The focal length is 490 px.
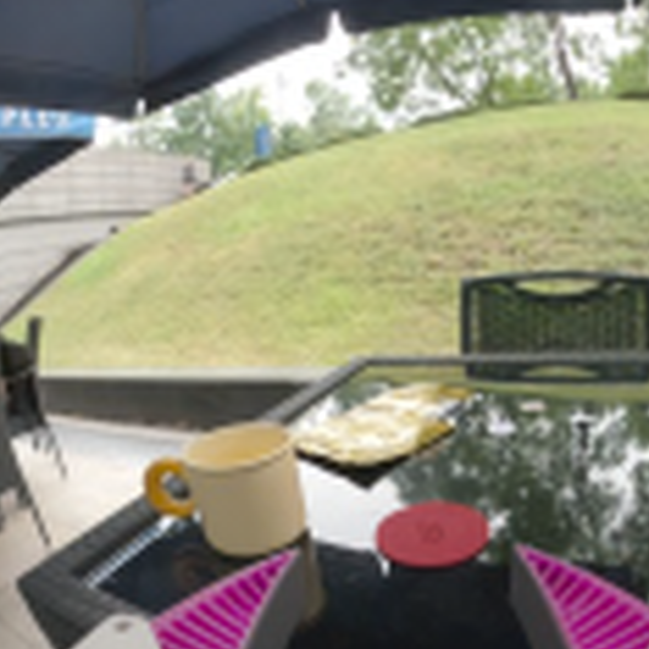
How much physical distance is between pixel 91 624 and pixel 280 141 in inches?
226.37

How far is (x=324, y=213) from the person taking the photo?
4596 mm

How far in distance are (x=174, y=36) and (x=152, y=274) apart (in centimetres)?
350.0

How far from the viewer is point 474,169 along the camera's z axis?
4.169 m

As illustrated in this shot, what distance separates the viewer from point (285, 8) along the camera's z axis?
1872 millimetres

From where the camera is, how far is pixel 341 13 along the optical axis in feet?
5.975

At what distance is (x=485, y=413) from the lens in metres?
0.590

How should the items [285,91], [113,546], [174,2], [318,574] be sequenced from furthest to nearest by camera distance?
1. [285,91]
2. [174,2]
3. [113,546]
4. [318,574]

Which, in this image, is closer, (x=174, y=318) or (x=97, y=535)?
(x=97, y=535)

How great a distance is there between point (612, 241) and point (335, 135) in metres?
3.230

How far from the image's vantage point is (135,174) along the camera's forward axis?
20.524ft

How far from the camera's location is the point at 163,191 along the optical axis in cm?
632.6

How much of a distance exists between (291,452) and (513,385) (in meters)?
0.447

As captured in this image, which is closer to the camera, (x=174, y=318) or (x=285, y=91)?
(x=174, y=318)

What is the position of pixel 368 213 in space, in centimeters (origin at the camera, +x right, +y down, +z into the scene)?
(38.1, -101.1, 431.9)

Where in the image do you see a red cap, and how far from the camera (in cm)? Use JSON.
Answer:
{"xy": [435, 540], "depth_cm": 32.7}

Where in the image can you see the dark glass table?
(607, 479)

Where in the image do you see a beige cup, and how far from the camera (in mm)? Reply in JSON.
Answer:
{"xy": [235, 490], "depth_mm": 326}

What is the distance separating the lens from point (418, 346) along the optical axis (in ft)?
10.319

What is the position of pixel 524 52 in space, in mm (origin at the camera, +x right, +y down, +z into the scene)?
(1834, -2741, 3937)
